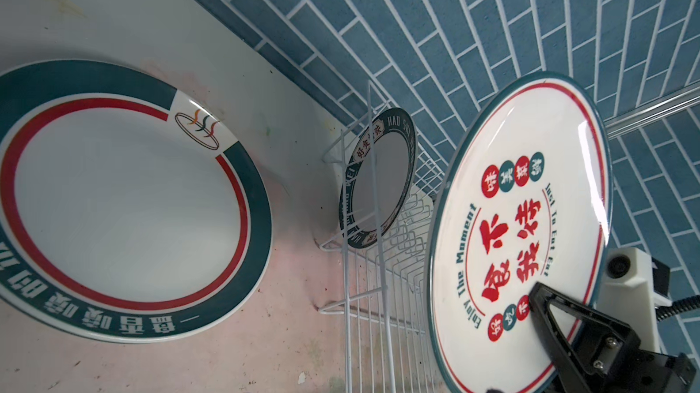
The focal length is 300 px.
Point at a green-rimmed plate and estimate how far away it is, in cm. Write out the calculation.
Location: (112, 200)
Edges: (113, 63), (113, 342)
Size in pixels = 342 - 63 = 279 px
True size ~ 19.1 cm
Distance = focal length * true size / size in pixels = 300 * 19.1 / 279 = 20.5 cm
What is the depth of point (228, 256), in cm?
27.1
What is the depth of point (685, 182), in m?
0.630
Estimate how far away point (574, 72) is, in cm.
56.4
